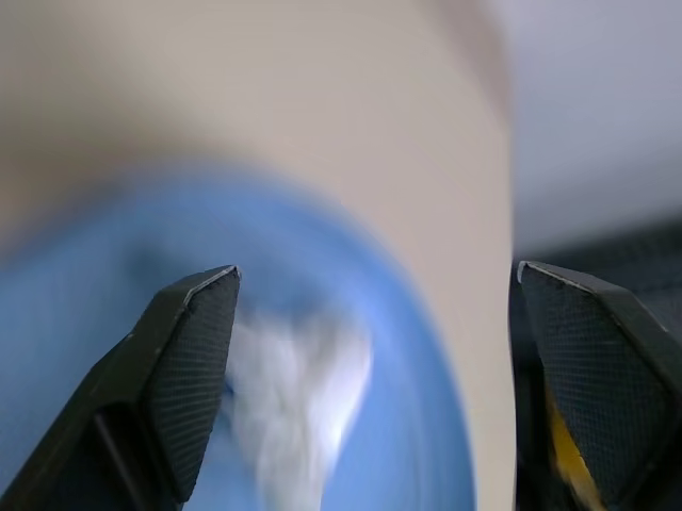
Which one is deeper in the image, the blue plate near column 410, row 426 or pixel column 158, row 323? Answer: The blue plate near column 410, row 426, I'd say.
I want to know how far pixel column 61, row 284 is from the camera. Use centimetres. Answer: 10cm from the camera.
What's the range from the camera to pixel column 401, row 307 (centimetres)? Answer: Somewhere near 20cm.
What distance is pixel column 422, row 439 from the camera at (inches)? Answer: Approximately 7in.
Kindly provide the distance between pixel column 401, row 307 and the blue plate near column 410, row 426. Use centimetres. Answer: It comes to 5cm.
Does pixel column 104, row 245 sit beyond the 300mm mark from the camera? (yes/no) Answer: No
